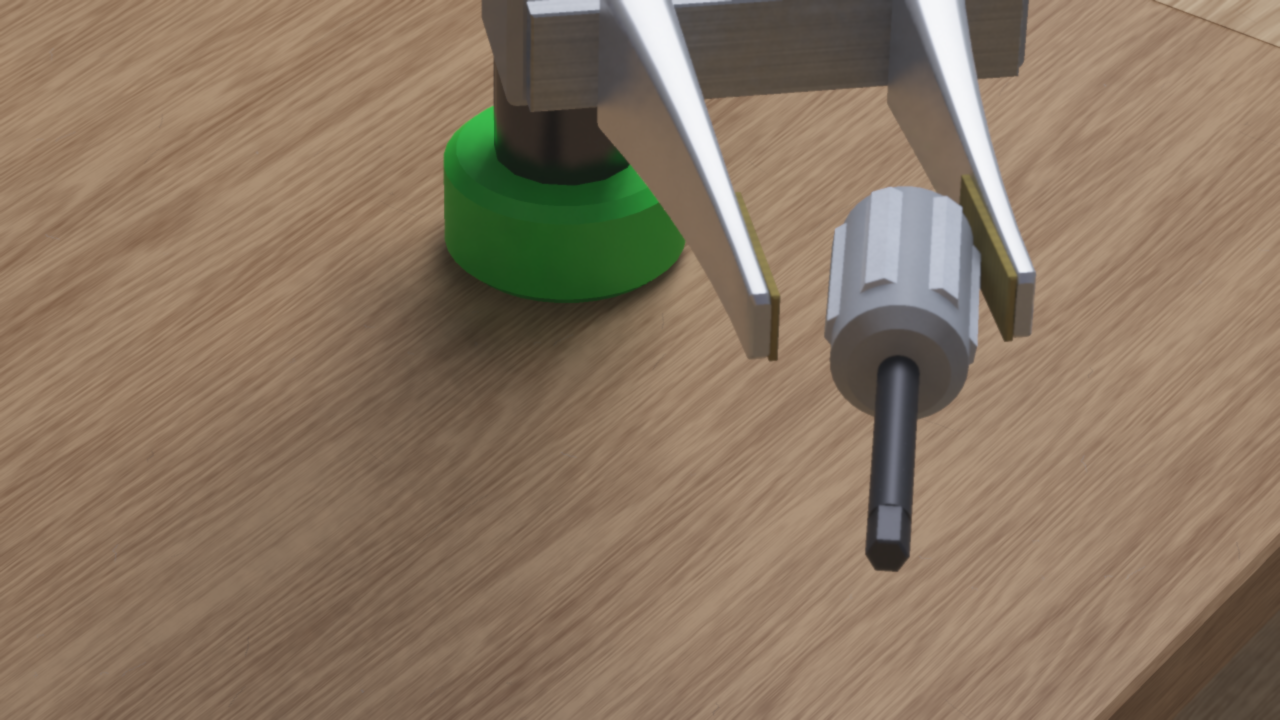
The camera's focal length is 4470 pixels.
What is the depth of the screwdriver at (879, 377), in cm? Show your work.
Physical size ≈ 2.3 cm
Opposite edges: (832, 376), (965, 381)
Size in pixels = sqrt((965 - 832)^2 + (381 - 376)^2) = 133 px
Distance = focal length * physical size / size in pixels = 4470 * 2.3 / 133 = 77.3 cm
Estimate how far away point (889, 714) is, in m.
1.201
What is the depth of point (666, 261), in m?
1.372
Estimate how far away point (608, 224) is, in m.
1.347
